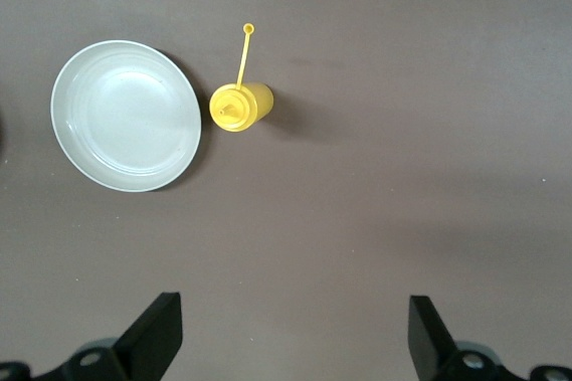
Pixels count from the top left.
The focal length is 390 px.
Judging by eye, the cream-white plate at (126, 116) is 521 millimetres from the camera.
The breadth of the cream-white plate at (126, 116) is about 197 millimetres.
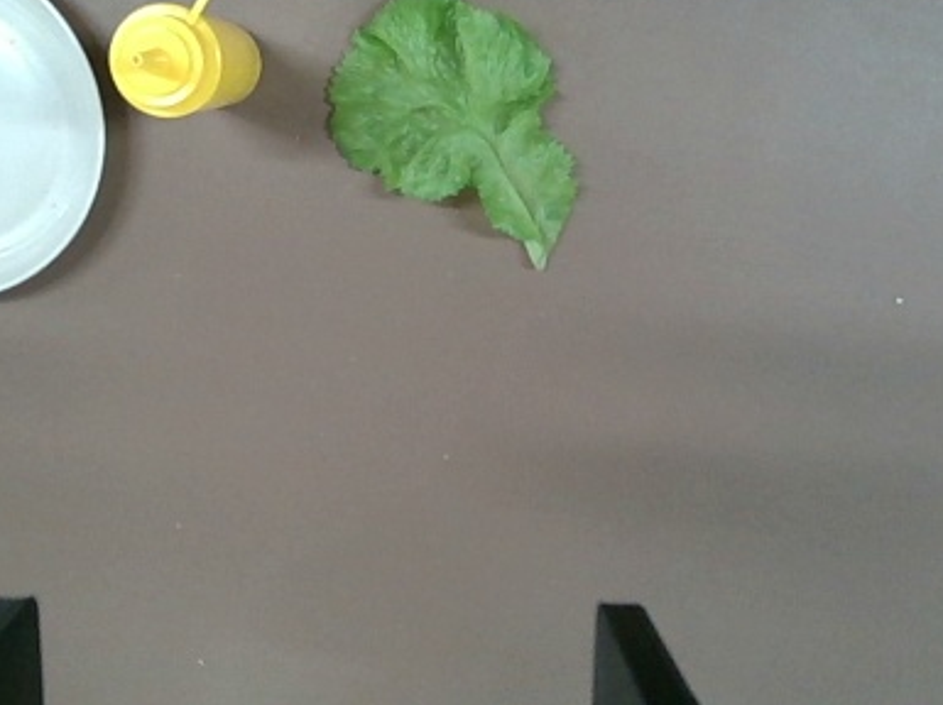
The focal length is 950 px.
Judging by eye, the yellow squeeze bottle at (182, 62) is 388 millimetres from the camera.
The breadth of the green lettuce leaf at (439, 91) is about 141 millimetres.
